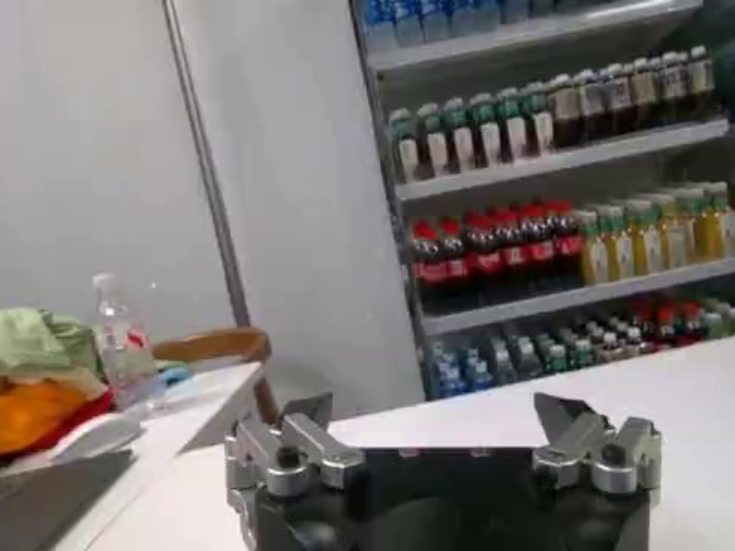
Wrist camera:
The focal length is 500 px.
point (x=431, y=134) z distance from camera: 50 inches.
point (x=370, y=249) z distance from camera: 73 inches.
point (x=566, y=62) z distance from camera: 58 inches.
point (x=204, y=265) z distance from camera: 75 inches.
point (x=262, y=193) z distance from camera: 74 inches.
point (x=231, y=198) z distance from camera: 74 inches.
